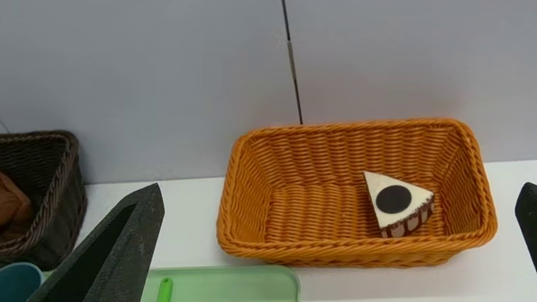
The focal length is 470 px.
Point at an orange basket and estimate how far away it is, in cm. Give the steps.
Location: (295, 248)
Opposite edges: (220, 203), (490, 188)
Apparent span = √((490 - 220)² + (203 - 188)²) = 270 px
Physical span ≈ 30.0 cm
Depth = focal length · physical span / apparent span = 470 · 30.0 / 270 = 52.2 cm
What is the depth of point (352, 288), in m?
0.545
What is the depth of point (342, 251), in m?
0.473
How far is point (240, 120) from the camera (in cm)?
60.6
